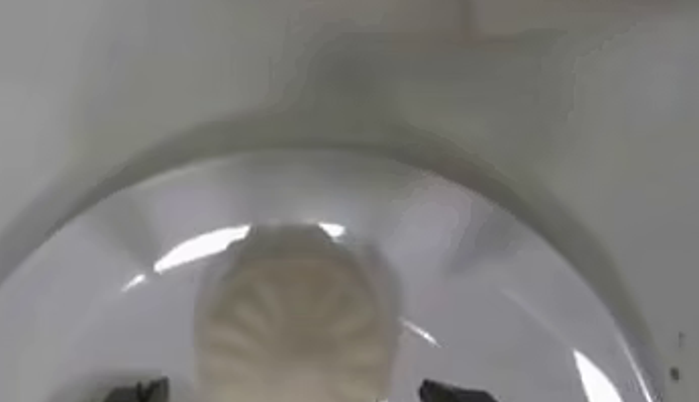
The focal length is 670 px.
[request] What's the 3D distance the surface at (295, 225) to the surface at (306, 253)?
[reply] 0.5 in
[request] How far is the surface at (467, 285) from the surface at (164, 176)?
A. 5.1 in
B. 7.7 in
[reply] A
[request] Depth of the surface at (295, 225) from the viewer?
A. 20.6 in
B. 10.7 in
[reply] B
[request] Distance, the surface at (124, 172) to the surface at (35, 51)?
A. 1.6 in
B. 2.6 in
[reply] B
